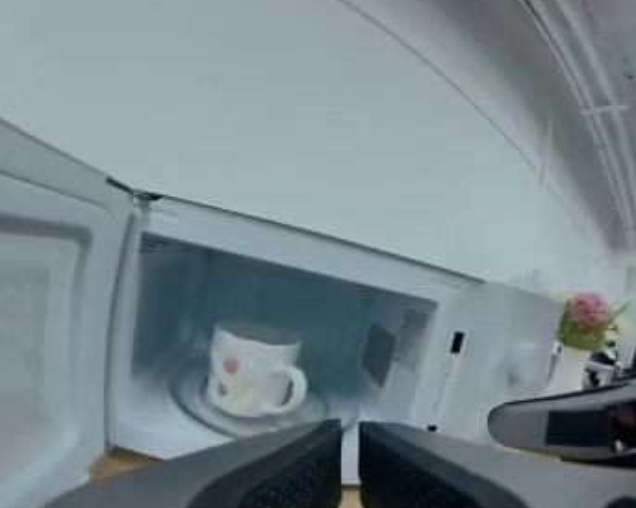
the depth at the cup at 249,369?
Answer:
269mm
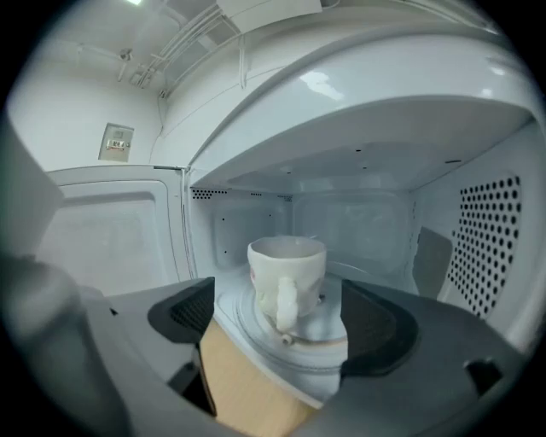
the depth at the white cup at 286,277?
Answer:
118mm
